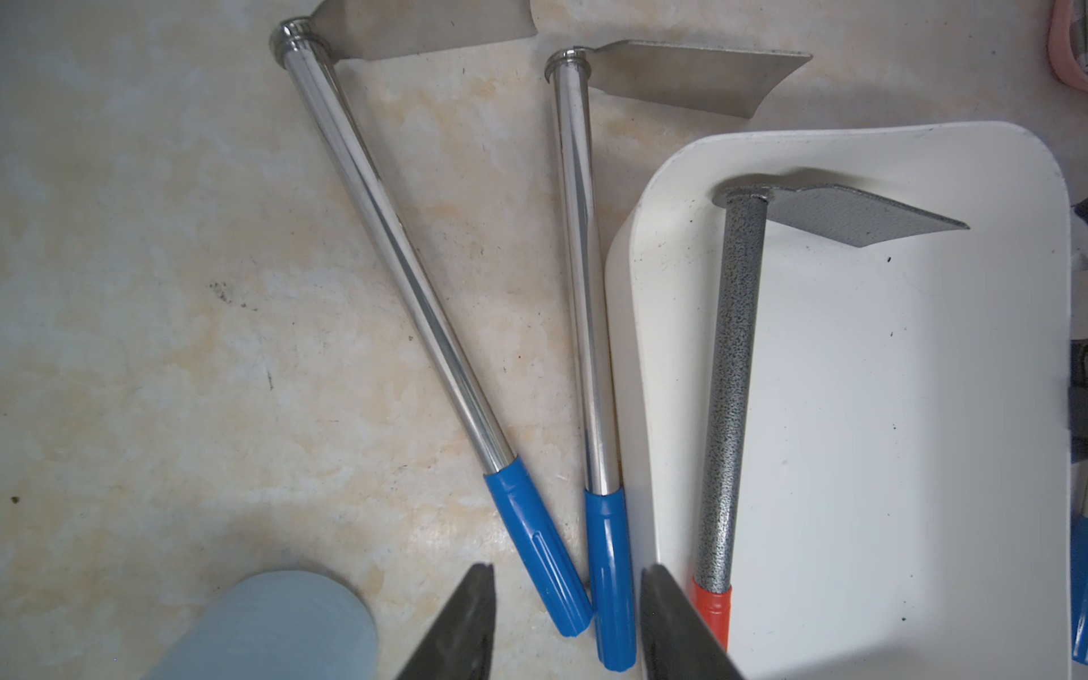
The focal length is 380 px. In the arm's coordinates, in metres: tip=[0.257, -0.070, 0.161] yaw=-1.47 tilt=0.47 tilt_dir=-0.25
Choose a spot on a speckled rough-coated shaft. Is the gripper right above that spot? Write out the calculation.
Speckled rough-coated shaft: at (746, 206)
Going straight down, the gripper lands at: (510, 427)
Gap right in the picture ~ 0.125 m
Gap up in the picture ~ 0.121 m
Picture right, in the arm's axes = (cos(yaw), sin(yaw)) = (cos(-1.47), sin(-1.47)) = (0.101, -0.995)
Picture up, in the arm's axes = (-sin(yaw), cos(yaw)) = (0.995, 0.101)
Move = gap right * picture right + gap up * picture up = 0.125 * (0.101, -0.995) + 0.121 * (0.995, 0.101) = (0.133, -0.112) m
Target = tip + move = (0.257, -0.070) + (0.133, -0.112) = (0.390, -0.182) m
Length of the move = sqrt(0.133**2 + (-0.112)**2) = 0.174 m
Lined up (within 0.02 m)? 0.174 >= 0.02, so no
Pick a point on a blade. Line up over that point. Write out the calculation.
Blade: at (368, 29)
Going straight down, the gripper lands at: (510, 427)
Gap right in the picture ~ -0.075 m
Gap up in the picture ~ 0.205 m
Picture right, in the arm's axes = (cos(yaw), sin(yaw)) = (cos(-1.47), sin(-1.47)) = (0.101, -0.995)
Picture up, in the arm's axes = (-sin(yaw), cos(yaw)) = (0.995, 0.101)
Move = gap right * picture right + gap up * picture up = -0.075 * (0.101, -0.995) + 0.205 * (0.995, 0.101) = (0.196, 0.095) m
Target = tip + move = (0.257, -0.070) + (0.196, 0.095) = (0.453, 0.025) m
Length of the move = sqrt(0.196**2 + 0.095**2) = 0.218 m
Lined up before the move (within 0.02 m)? 0.218 >= 0.02, so no
